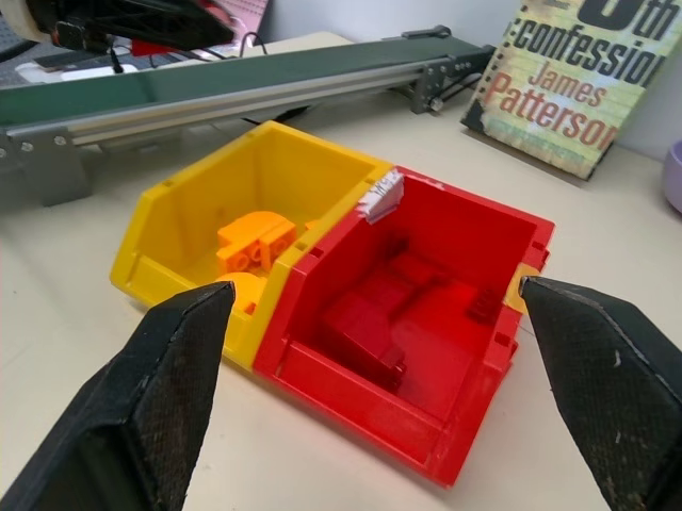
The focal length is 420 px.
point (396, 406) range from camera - 8.2 in
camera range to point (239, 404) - 9.9 in
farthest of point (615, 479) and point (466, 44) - point (466, 44)
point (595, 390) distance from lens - 2.9 in
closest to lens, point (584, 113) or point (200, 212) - point (200, 212)
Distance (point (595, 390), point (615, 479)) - 0.6 in
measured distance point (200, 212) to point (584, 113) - 16.6 in
